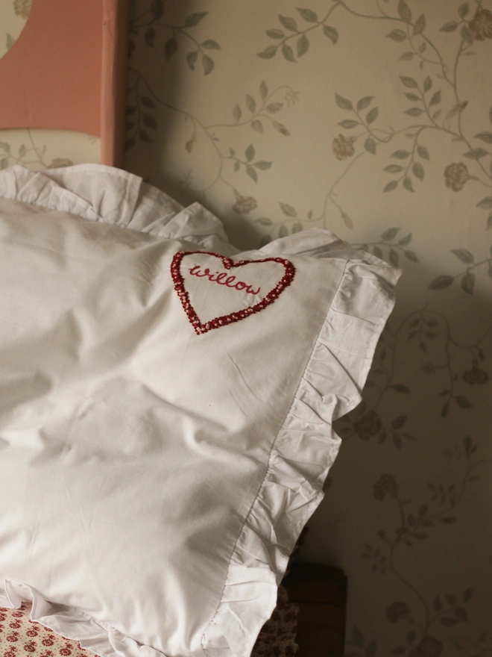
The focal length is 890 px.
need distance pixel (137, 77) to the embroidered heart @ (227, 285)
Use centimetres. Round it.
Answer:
31 cm
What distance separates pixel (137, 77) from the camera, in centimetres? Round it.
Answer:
97 cm
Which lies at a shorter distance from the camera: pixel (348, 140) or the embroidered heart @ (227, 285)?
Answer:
The embroidered heart @ (227, 285)
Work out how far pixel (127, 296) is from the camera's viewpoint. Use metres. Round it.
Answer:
0.80 m
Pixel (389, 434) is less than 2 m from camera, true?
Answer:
Yes
